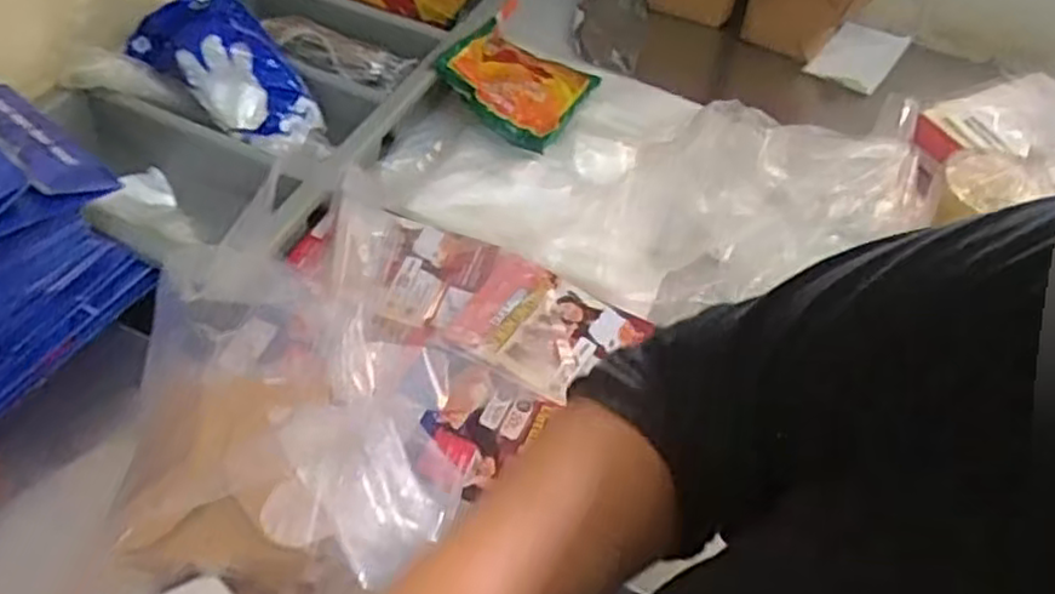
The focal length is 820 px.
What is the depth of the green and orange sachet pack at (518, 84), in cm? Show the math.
Opposite edges: (456, 43), (567, 123)
Actual span ≈ 14.0 cm
Apparent span = sqrt((567 - 456)^2 + (123 - 43)^2) = 137 px
Distance from the camera = focal length * actual span / apparent span = 820 * 14.0 / 137 = 83.8 cm
